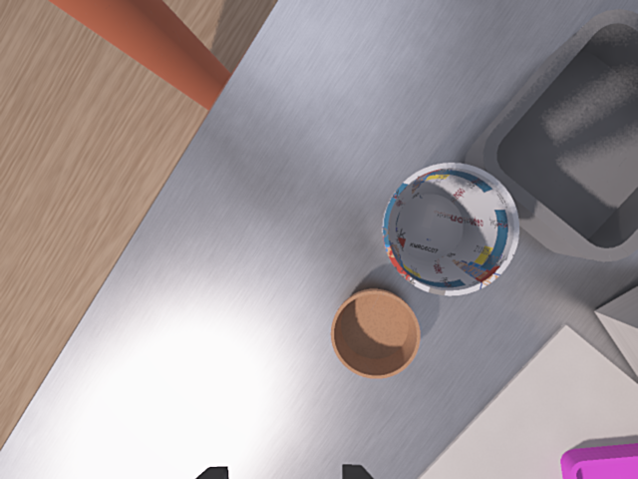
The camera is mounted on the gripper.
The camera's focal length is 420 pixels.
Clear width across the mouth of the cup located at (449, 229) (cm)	5.3
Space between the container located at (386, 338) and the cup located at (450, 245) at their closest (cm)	1.6
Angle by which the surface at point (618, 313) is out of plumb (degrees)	0
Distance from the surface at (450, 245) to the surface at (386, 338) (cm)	6.6
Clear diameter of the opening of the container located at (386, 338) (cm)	4.5
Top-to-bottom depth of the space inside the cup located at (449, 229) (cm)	6.1
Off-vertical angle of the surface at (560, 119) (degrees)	90
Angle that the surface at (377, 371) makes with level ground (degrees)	84
